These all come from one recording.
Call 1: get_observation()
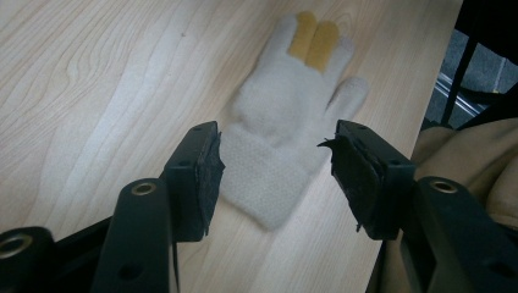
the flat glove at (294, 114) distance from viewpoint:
0.207m
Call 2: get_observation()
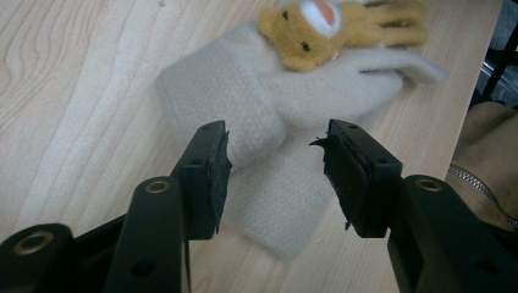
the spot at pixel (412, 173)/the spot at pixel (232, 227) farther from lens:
the spot at pixel (412, 173)
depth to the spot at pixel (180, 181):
0.078m
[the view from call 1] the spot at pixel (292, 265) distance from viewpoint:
0.197m
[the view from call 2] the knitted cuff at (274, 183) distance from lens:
0.151m
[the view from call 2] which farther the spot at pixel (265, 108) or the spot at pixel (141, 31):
the spot at pixel (141, 31)
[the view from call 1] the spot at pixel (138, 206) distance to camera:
0.067m
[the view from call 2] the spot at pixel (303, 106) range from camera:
0.142m
